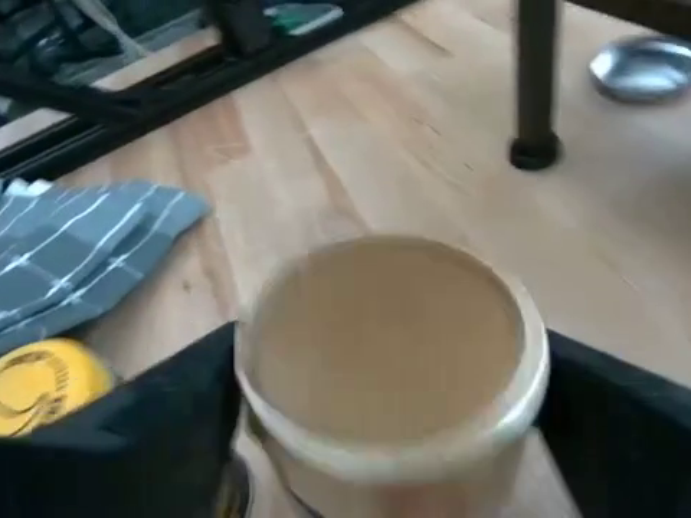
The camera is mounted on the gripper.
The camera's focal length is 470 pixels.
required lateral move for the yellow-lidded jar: left
